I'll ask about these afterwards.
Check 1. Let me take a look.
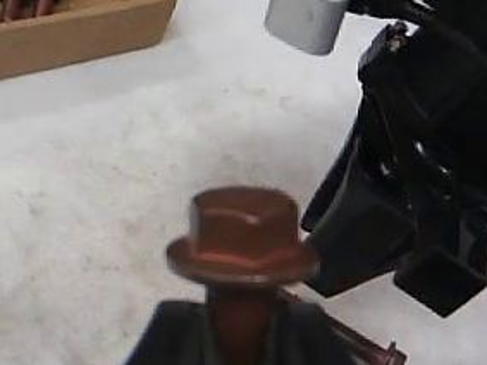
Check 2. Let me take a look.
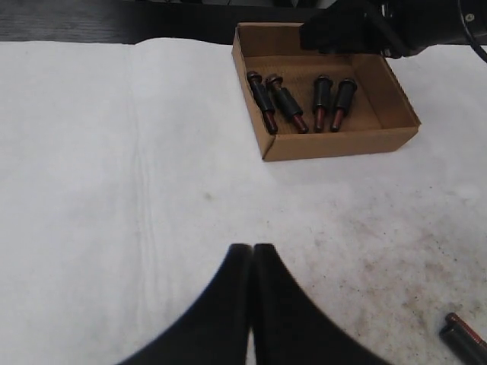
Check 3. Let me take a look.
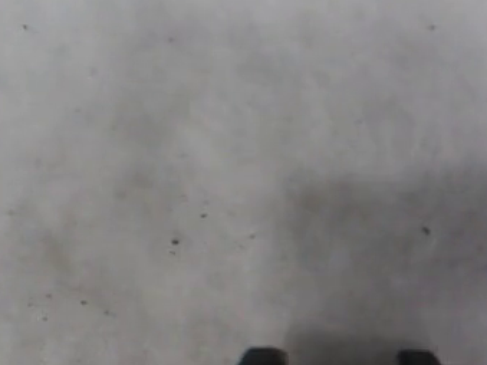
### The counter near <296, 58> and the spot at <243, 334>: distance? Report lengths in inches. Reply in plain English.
The distance is about 1.9in.

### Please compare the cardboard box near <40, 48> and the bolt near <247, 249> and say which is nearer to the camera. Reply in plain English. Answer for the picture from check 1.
That's the bolt.

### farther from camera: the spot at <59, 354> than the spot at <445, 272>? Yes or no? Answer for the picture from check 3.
Yes

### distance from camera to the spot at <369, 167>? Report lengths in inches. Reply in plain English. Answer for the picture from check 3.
4.6in.

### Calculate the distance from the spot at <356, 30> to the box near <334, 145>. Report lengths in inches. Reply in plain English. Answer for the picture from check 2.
My estimate is 4.1in.

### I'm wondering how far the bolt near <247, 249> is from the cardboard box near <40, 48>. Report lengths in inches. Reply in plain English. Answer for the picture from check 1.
It comes to 14.2in.

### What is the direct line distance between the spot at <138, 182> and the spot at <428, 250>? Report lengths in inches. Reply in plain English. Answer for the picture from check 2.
I get 10.4in.

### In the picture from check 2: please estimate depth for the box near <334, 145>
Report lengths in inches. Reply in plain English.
Its depth is about 14.1in.

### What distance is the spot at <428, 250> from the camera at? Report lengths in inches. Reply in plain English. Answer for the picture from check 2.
Approximately 13.4in.

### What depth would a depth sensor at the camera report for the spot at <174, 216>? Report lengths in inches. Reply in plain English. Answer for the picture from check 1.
16.8in or so.

